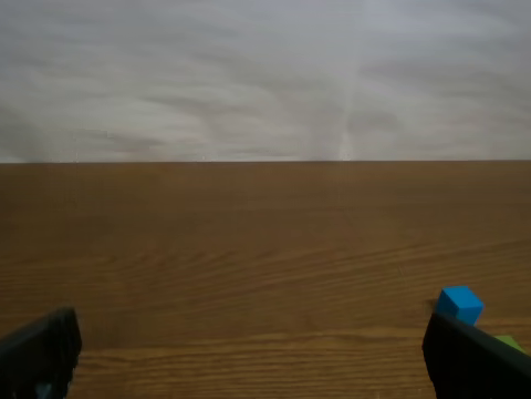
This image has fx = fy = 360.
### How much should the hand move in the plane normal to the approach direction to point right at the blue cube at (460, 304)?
18.3 cm to the right; 15.6 cm down.

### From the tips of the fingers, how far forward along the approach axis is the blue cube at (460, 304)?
19.0 cm.

